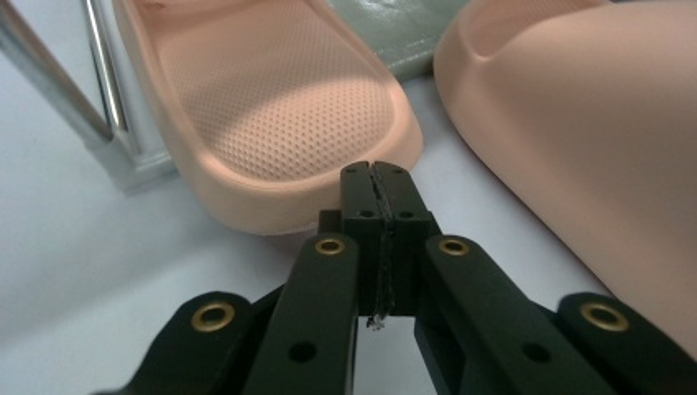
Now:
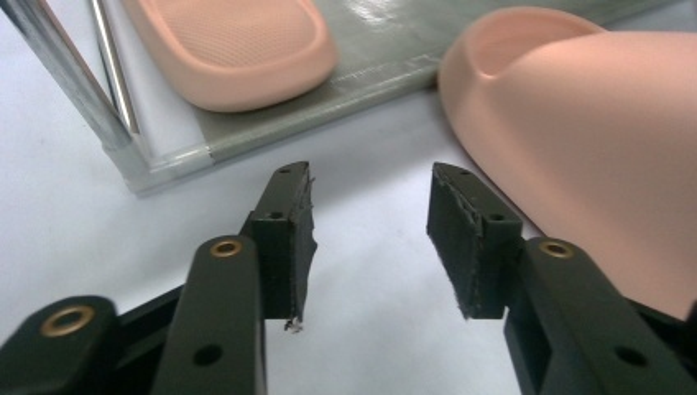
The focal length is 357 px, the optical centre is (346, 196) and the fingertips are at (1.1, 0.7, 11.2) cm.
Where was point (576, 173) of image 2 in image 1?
[572, 156]
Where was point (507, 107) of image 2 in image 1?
[502, 90]
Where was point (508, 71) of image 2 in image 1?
[504, 51]
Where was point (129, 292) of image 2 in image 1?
[117, 291]
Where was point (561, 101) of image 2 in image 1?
[557, 79]
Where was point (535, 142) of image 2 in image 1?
[531, 125]
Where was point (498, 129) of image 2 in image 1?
[494, 113]
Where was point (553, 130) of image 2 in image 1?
[549, 112]
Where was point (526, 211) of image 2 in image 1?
[524, 198]
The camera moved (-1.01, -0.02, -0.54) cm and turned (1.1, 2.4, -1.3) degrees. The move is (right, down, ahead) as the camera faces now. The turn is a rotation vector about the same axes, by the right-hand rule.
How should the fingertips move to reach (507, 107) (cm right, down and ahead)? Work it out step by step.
Same point in image 1: (502, 90)
Lens distortion: small
With the camera's turn undone = (502, 90) rotated by (-1.1, -2.4, 1.3) degrees = (486, 102)
Shift in x = 486 − 507 = -21 px
Pixels from centre = 486 − 346 = 140 px
Depth = (focal length × move right − pixels from centre × move ahead) ÷ shift = (357 × (-1.01) − 140 × (-0.54)) ÷ (-21) = (-360.57 − (-75.6)) ÷ (-21) = -284.97 ÷ (-21) = 13.6 cm
Right of the camera = (x − centre x) × depth ÷ focal length = (507 − 346) × 13.6 ÷ 357 = 6.1 cm
Down from the camera = (y − centre y) × depth ÷ focal length = (107 − 196) × 13.6 ÷ 357 = -3.4 cm
Offset = (right, down, depth) − fingertips = (6.1, -3.4, 13.6) − (1.1, 0.7, 11.2) = (5.0, -4.1, 2.4) cm
Between the fingers? no
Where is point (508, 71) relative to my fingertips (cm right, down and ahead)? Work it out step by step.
Same point in image 1: (504, 51)
Lens distortion: small
With the camera's turn undone = (504, 51) rotated by (-1.1, -2.4, 1.3) degrees = (488, 65)
Shift in x = 488 − 508 = -20 px
Pixels from centre = 488 − 346 = 142 px
Depth = (focal length × move right − pixels from centre × move ahead) ÷ shift = (357 × (-1.01) − 142 × (-0.54)) ÷ (-20) = (-360.57 − (-76.68)) ÷ (-20) = -283.89 ÷ (-20) = 14.2 cm
Right of the camera = (x − centre x) × depth ÷ focal length = (508 − 346) × 14.2 ÷ 357 = 6.4 cm
Down from the camera = (y − centre y) × depth ÷ focal length = (71 − 196) × 14.2 ÷ 357 = -5.0 cm
Offset = (right, down, depth) − fingertips = (6.4, -5.0, 14.2) − (1.1, 0.7, 11.2) = (5.3, -5.7, 3.0) cm
Between the fingers? no
